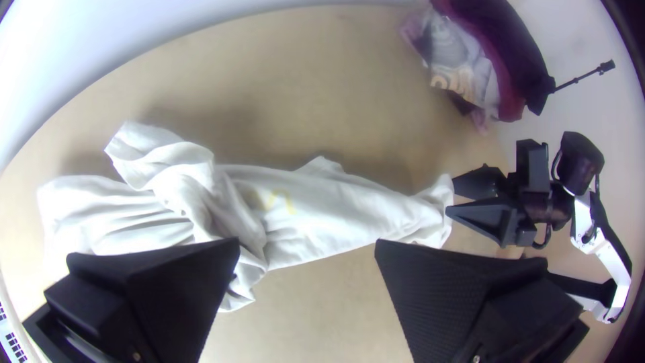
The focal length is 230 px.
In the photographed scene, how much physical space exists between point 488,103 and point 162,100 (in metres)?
0.563

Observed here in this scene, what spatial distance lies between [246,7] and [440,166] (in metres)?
0.506

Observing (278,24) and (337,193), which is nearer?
(337,193)

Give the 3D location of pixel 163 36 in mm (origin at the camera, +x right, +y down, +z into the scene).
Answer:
(-288, -302, 329)

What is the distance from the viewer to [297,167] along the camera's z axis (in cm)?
28.8

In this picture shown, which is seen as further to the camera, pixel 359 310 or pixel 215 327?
pixel 359 310

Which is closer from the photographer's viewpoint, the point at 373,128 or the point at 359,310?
the point at 359,310

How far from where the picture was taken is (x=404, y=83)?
36.8 cm

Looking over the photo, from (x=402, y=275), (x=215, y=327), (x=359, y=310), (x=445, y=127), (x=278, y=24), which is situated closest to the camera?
(x=402, y=275)

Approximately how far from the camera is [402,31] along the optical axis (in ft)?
1.264

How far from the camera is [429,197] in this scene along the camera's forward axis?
274mm

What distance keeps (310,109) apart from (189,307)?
28.7 centimetres

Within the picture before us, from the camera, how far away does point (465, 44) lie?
1.026 feet

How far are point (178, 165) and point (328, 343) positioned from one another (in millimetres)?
285

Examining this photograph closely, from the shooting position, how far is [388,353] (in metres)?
0.280

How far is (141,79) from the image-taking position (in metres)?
0.246

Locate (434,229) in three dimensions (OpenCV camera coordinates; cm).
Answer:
(16.9, 5.8, 27.0)

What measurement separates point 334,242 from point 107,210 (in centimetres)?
28.7

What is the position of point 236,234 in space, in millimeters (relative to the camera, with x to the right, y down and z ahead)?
(-65, 45, 206)

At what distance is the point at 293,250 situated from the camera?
0.835 feet

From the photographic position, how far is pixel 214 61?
0.280 m

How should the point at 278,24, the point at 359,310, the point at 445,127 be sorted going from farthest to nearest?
the point at 445,127
the point at 278,24
the point at 359,310

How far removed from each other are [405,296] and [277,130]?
0.250 metres
